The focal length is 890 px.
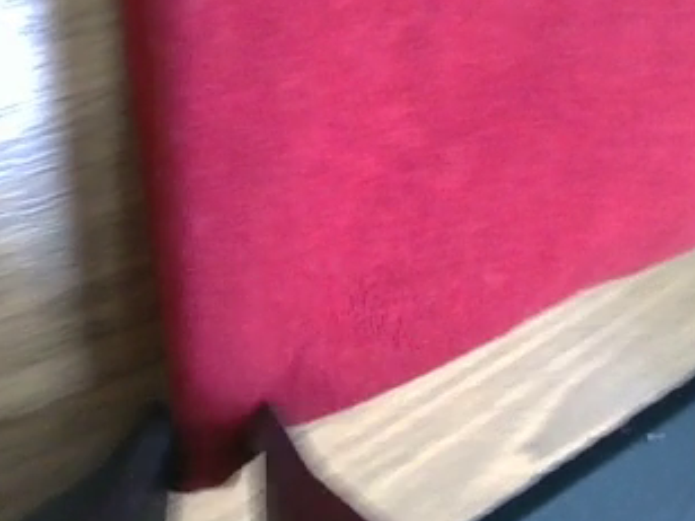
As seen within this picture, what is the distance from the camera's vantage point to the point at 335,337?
0.16 meters

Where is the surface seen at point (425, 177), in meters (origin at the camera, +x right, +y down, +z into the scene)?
(0.014, -0.015, 0.165)

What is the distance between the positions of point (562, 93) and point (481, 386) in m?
0.07

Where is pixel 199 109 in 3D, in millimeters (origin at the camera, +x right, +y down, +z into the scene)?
(-21, -22, 126)

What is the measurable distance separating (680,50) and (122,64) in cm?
14.1

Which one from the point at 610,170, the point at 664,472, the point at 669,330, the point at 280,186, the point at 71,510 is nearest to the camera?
the point at 71,510

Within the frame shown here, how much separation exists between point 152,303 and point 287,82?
0.132 feet

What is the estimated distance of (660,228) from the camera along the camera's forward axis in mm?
235

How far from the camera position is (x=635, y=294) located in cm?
25.2

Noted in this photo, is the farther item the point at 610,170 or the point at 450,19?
the point at 610,170

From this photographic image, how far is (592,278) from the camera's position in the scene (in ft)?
0.74

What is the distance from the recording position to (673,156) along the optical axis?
0.23m

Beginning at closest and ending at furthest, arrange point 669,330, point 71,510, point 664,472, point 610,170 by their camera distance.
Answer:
point 71,510, point 610,170, point 669,330, point 664,472

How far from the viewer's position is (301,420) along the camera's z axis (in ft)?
0.54

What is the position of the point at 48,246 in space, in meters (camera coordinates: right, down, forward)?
(-0.042, -0.002, 0.121)

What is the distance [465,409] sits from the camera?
0.21m

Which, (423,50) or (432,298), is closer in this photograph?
(423,50)

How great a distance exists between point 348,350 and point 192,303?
4.0cm

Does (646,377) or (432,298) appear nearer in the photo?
(432,298)

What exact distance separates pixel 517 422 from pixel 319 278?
0.10 metres

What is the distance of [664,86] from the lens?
21.1cm

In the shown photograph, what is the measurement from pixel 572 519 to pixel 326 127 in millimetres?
189

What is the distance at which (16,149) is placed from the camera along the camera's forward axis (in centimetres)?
11.2
